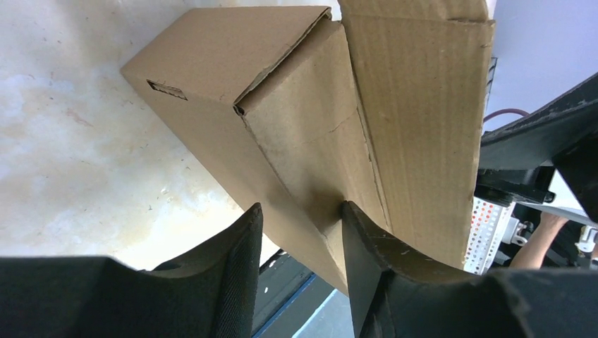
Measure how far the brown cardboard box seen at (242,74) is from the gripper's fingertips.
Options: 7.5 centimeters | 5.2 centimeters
7.5 centimeters
